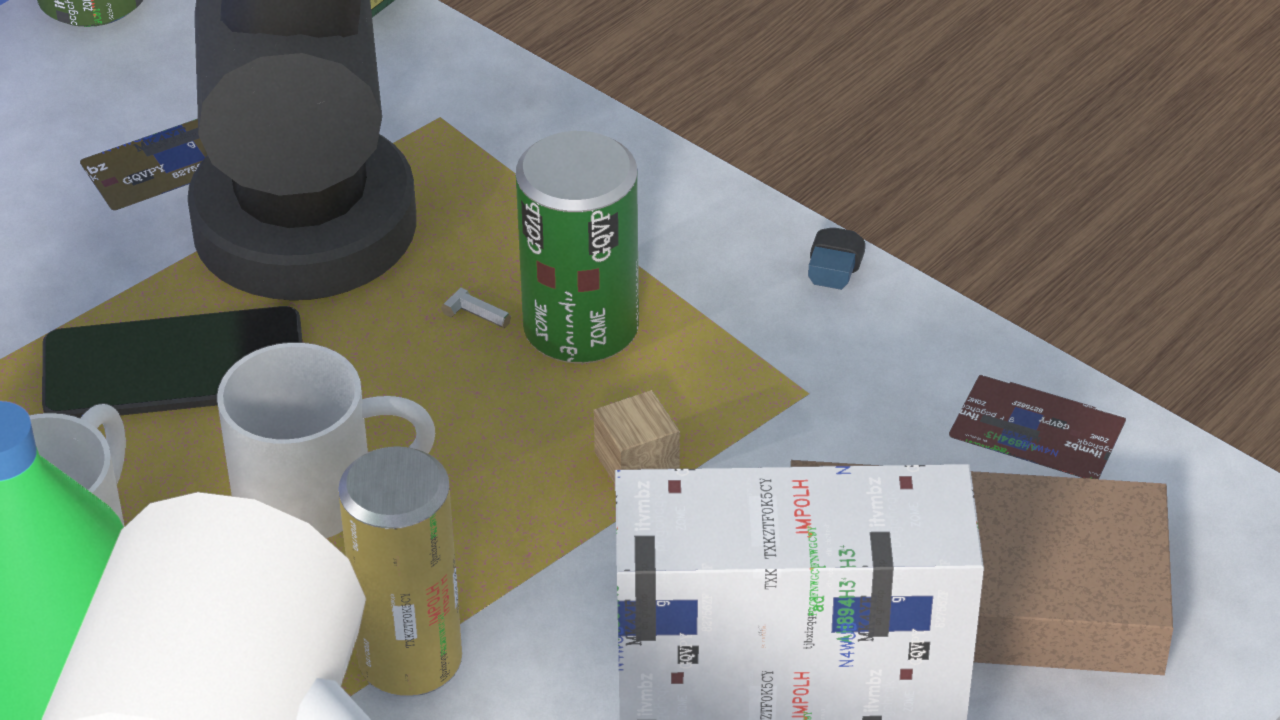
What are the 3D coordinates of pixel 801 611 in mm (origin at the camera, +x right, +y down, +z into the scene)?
(71, 111, 1294)

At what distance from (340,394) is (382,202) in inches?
6.78

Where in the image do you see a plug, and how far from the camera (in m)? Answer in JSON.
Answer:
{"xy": [835, 257], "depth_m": 1.686}

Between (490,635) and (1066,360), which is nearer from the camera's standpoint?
(490,635)

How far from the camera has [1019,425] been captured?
1610 mm

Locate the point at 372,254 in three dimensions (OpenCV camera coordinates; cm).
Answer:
(-15.4, -6.1, 168.1)

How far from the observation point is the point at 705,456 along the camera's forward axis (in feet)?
5.234

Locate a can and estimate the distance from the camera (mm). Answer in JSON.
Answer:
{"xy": [403, 569], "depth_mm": 1405}

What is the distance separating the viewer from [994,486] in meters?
1.527

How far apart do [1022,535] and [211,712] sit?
0.652m

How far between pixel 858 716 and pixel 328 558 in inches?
16.08

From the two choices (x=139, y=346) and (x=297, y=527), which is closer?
(x=297, y=527)

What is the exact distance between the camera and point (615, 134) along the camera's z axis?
1793mm

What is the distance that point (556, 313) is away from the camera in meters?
1.619

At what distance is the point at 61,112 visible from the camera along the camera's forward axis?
5.946ft

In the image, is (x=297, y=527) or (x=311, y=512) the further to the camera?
(x=311, y=512)

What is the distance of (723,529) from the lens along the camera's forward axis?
4.240ft

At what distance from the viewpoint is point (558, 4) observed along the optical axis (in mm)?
2930

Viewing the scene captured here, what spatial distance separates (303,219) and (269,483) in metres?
0.212
